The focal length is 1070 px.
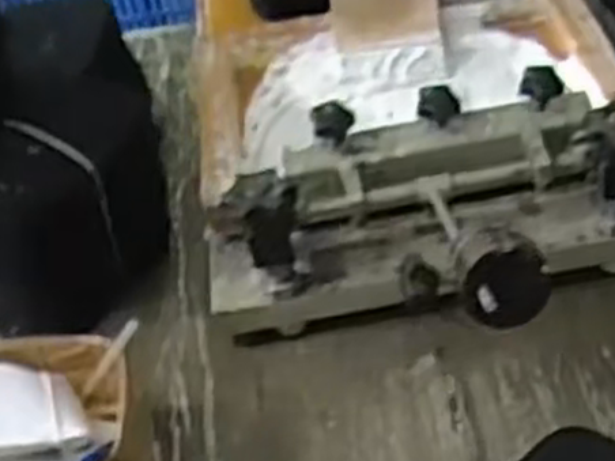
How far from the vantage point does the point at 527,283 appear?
0.61 metres

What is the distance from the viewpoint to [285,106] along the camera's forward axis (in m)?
0.93

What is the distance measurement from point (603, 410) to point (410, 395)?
137mm

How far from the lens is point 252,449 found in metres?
0.75

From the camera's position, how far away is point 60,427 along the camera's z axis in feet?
2.21

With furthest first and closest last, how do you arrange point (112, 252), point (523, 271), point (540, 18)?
point (540, 18) > point (112, 252) > point (523, 271)

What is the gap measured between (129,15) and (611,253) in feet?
4.04

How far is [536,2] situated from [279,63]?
0.801 ft

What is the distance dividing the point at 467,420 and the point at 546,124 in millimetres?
226

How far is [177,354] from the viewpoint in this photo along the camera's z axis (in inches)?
32.39

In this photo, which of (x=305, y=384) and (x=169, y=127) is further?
(x=169, y=127)

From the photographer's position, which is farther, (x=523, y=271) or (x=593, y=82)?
(x=593, y=82)

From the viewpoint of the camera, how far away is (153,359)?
2.688 feet

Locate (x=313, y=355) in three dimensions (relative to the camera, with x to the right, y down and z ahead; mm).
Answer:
(5, 95, 807)

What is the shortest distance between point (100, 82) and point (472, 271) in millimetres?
438

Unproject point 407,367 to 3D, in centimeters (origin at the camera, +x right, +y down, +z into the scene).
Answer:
(7.4, 10.1, 78.0)

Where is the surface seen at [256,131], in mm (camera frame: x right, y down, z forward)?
(-42, -84, 916)

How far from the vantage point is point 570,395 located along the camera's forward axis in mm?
733

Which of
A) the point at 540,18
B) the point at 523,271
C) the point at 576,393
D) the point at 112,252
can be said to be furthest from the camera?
the point at 540,18

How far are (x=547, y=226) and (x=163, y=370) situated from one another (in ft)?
1.02

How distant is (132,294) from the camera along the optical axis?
87.2 centimetres

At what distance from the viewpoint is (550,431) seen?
27.91 inches

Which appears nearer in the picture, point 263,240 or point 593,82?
point 263,240
